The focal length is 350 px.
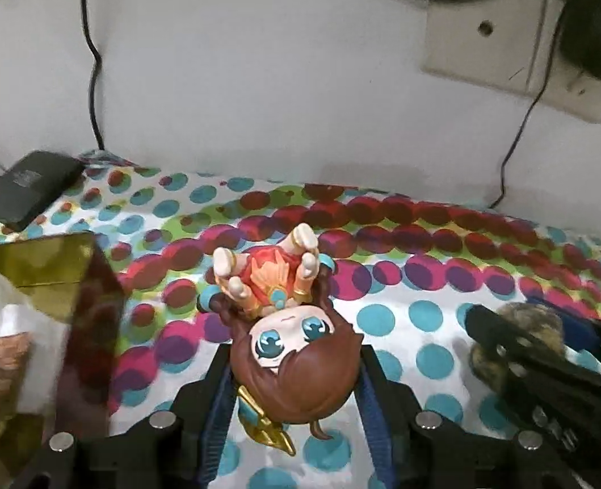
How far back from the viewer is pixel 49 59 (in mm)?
253

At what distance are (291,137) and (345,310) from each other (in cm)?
15.4

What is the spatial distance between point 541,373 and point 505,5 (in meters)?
0.226

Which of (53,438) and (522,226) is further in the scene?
(522,226)

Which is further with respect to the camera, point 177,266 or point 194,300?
point 177,266

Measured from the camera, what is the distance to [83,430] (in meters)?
0.127

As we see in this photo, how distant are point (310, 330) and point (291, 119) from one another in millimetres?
218

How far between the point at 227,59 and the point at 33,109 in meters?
0.262

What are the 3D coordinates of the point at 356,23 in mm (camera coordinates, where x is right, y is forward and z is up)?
(40, 208, 157)

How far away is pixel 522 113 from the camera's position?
0.221m

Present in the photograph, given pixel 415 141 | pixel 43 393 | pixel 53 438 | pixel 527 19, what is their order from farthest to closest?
1. pixel 415 141
2. pixel 527 19
3. pixel 43 393
4. pixel 53 438

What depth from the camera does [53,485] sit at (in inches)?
1.73

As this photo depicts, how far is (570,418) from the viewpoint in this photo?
7.9cm

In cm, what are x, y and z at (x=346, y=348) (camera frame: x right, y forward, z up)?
(1.3, 9.7, -3.0)

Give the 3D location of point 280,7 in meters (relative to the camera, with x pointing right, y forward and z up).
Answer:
(-0.014, 0.209, 0.171)

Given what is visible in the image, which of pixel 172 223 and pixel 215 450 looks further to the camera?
pixel 172 223

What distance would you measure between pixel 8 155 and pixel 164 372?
42.5 cm

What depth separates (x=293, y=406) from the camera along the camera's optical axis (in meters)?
0.089

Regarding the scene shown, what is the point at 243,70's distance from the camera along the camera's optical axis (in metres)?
0.249

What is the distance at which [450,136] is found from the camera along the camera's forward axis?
0.830 feet

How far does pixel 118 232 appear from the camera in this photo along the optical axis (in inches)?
10.45

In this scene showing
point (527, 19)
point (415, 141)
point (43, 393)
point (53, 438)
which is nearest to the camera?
point (53, 438)

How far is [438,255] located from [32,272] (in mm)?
299
